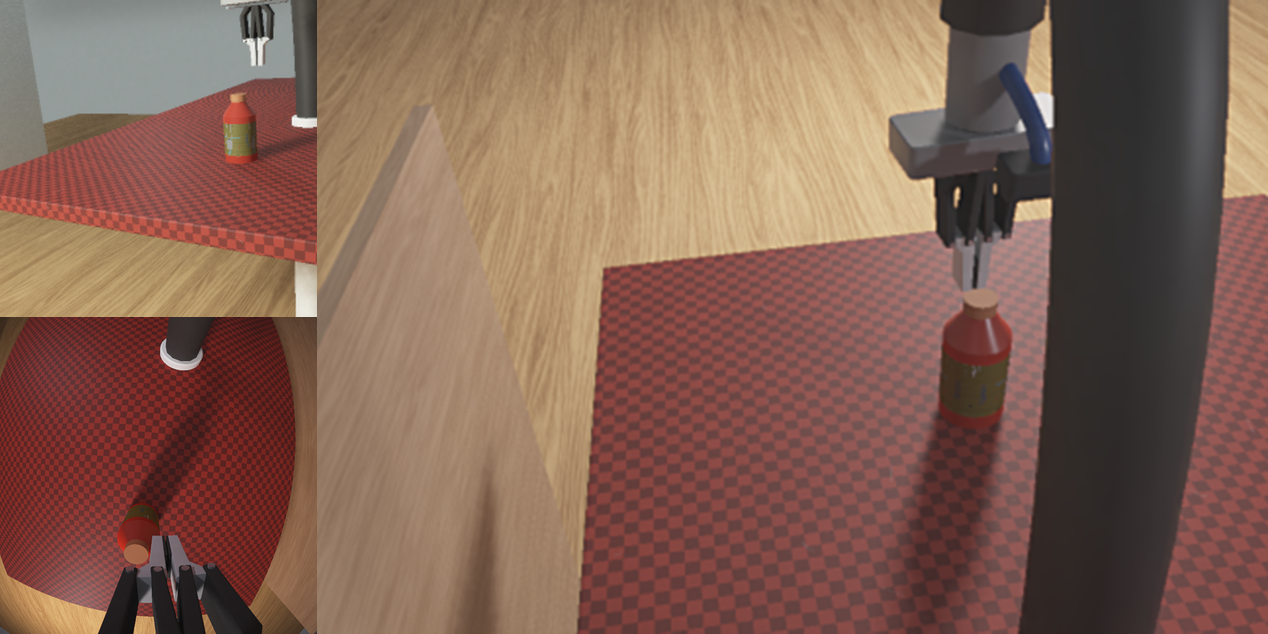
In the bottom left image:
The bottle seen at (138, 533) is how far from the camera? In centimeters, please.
Close to 20.0 centimeters.
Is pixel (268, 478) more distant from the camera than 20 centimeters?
yes
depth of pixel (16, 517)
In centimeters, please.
Looks like 30.0 centimeters.
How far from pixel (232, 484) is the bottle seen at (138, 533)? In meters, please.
Roughly 0.216 meters in a straight line.
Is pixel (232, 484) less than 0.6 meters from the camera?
yes
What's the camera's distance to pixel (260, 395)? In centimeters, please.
Estimated at 29.2 centimeters.
